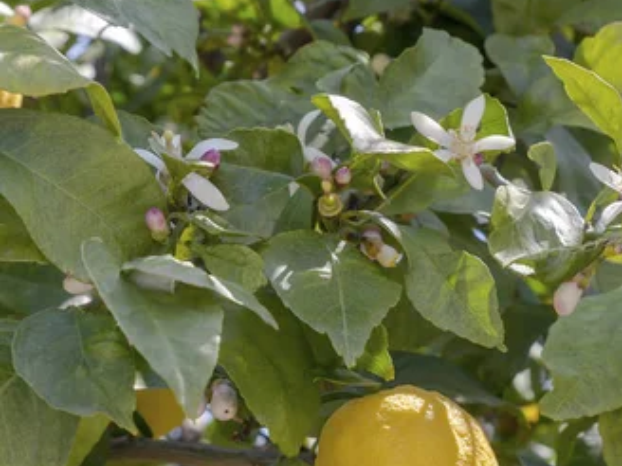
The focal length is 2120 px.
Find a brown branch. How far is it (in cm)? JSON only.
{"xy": [192, 455], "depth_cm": 96.4}
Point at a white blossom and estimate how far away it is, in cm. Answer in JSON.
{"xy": [463, 141], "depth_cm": 79.7}
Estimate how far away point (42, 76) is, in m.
0.735
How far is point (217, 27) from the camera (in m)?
1.292
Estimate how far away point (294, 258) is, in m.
0.783
